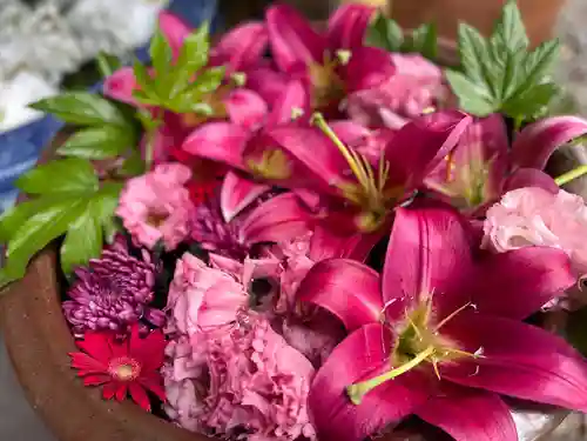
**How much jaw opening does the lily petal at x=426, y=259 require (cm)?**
About 4.7 centimeters across.

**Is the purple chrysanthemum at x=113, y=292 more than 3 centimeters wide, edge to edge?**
Yes

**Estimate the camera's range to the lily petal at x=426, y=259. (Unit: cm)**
Its depth is about 61.6 centimeters.

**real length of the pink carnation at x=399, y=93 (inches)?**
I'd say 2.5 inches.

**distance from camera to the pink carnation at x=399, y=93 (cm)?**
Close to 71.9 centimeters.

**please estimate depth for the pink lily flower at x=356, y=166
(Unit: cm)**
About 65.6 centimeters from the camera.

